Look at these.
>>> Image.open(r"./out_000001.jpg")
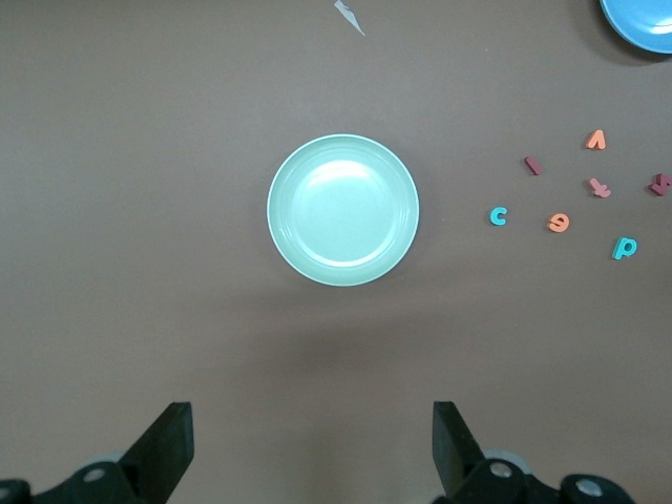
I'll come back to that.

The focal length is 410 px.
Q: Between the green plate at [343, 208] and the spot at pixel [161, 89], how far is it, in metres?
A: 0.287
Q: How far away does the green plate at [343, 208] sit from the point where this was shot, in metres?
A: 0.549
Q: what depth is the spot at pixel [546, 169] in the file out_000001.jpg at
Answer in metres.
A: 0.546
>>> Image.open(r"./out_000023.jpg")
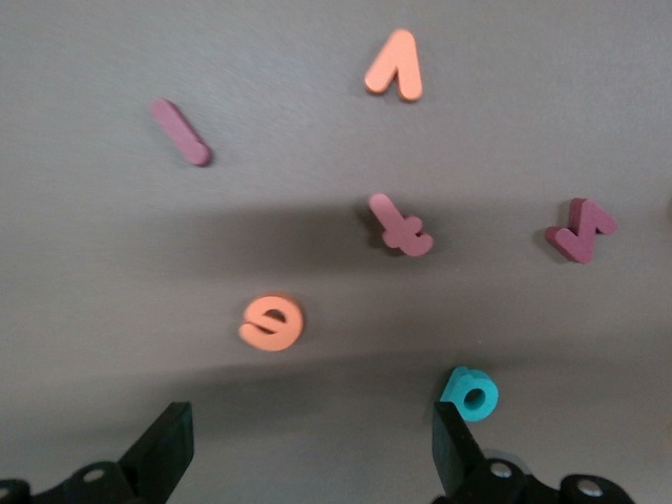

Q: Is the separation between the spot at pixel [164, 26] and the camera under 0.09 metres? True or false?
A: false
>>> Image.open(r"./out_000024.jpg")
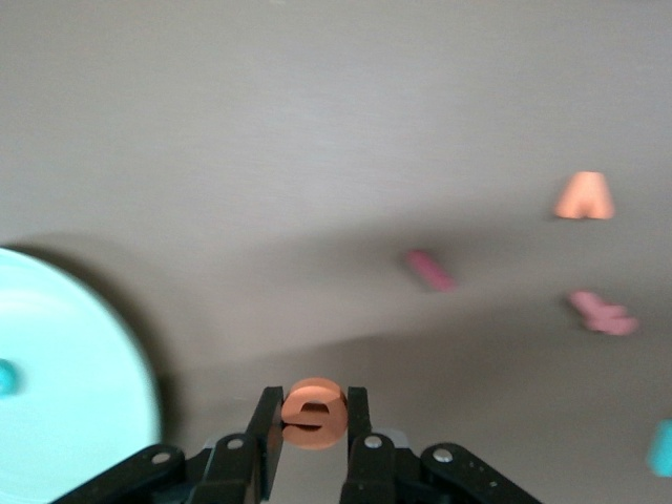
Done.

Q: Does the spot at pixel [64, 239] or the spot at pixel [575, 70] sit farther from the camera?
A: spot at pixel [64, 239]
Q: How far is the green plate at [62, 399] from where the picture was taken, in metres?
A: 0.252
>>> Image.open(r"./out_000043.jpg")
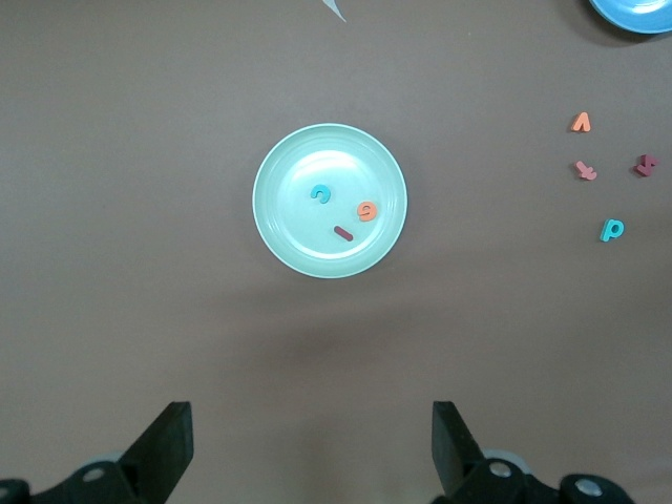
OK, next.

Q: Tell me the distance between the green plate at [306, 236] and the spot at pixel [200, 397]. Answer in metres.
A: 0.284
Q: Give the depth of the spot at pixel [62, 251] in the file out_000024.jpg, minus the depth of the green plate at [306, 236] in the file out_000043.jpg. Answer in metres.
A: -0.304
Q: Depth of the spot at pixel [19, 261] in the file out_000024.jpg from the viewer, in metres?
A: 0.222
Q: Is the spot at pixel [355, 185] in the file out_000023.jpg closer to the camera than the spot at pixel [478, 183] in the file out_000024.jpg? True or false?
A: true
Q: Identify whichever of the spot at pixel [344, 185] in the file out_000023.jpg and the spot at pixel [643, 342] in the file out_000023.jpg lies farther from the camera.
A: spot at pixel [643, 342] in the file out_000023.jpg
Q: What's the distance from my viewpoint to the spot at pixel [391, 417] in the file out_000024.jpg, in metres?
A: 0.242
